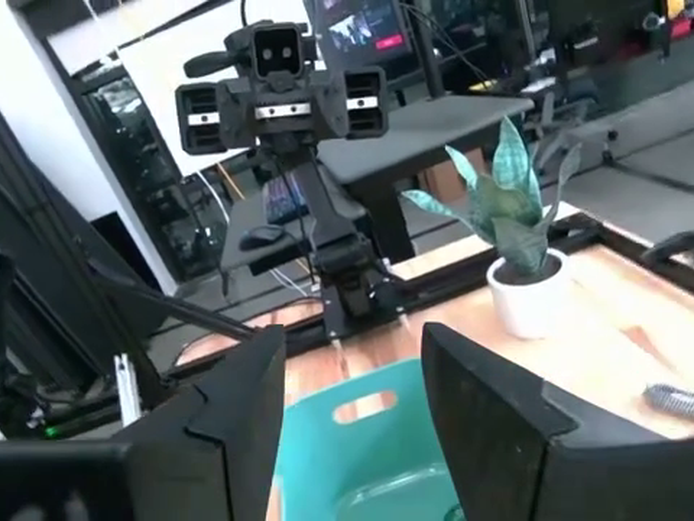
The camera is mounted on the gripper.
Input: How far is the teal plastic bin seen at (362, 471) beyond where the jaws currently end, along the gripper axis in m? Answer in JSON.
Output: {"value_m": 0.256}
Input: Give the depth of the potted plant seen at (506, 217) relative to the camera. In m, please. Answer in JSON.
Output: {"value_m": 0.500}
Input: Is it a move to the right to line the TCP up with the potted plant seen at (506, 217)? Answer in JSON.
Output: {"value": true}
